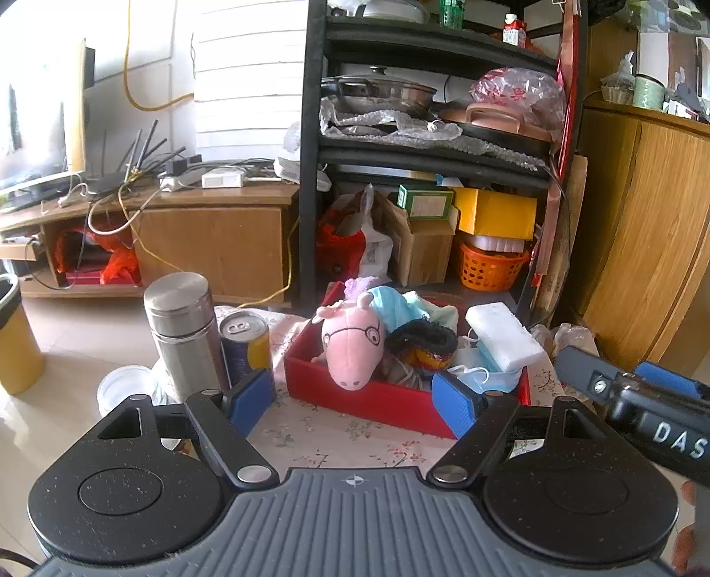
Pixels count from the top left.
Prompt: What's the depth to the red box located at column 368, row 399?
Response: about 14.0 inches

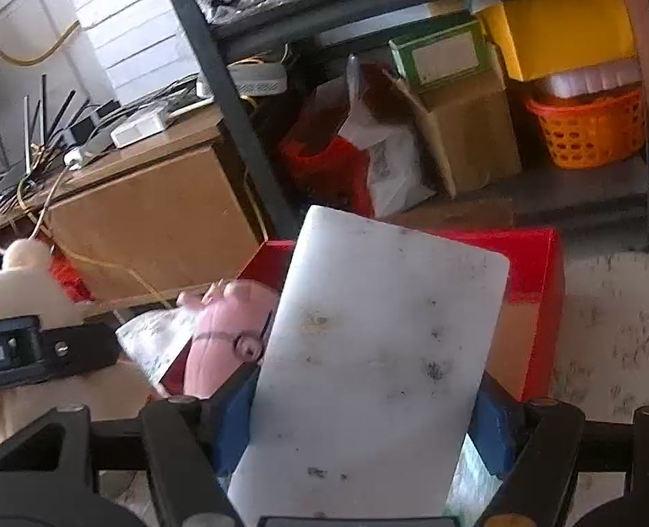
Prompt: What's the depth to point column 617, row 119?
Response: about 25.8 inches

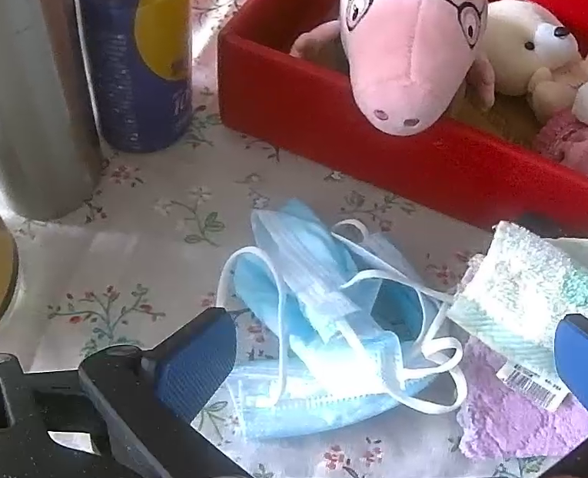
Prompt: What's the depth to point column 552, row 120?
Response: about 11.9 inches

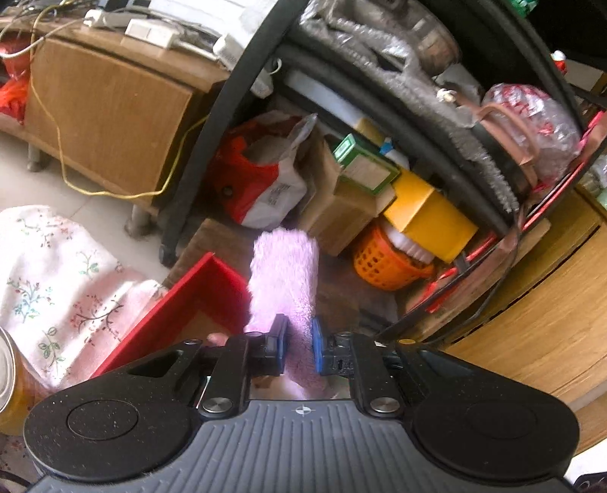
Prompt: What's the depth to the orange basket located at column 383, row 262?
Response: about 25.8 inches

